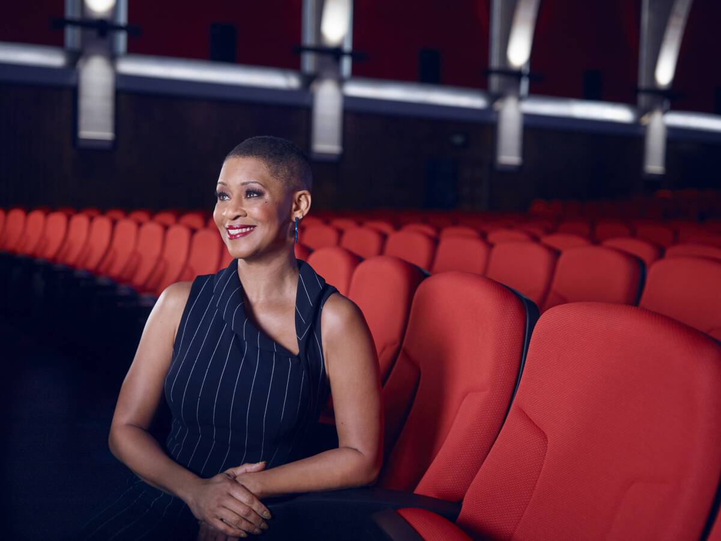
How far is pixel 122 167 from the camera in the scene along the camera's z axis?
48.9ft

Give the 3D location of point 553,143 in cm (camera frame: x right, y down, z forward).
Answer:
(511, -337, 1948)

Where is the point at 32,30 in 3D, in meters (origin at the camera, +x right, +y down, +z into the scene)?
(-6.12, -4.47, 13.70)

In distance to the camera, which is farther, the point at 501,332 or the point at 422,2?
the point at 422,2

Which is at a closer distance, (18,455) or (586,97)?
(18,455)

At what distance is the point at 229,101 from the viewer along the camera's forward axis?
15664 millimetres

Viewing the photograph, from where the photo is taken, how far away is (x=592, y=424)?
1.27m

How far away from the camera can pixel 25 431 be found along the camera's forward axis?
357 centimetres

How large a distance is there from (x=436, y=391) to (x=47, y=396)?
3.15 metres

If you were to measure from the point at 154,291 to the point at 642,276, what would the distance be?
3737 millimetres

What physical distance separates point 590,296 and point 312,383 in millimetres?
1529

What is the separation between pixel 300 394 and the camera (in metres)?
1.66

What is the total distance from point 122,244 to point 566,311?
553 cm

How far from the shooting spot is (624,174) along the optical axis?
67.4ft

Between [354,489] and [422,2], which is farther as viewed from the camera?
[422,2]

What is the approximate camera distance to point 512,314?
166 cm

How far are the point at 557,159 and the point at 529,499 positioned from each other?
62.9 feet

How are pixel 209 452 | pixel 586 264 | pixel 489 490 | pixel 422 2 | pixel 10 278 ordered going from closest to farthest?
pixel 489 490
pixel 209 452
pixel 586 264
pixel 10 278
pixel 422 2

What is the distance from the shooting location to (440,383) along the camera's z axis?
1.80 m

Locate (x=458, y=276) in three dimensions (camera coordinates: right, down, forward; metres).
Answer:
(0.25, 0.02, 1.89)

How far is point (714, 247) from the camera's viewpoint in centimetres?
333

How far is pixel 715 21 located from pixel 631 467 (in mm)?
23444

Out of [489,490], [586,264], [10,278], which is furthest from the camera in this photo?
[10,278]
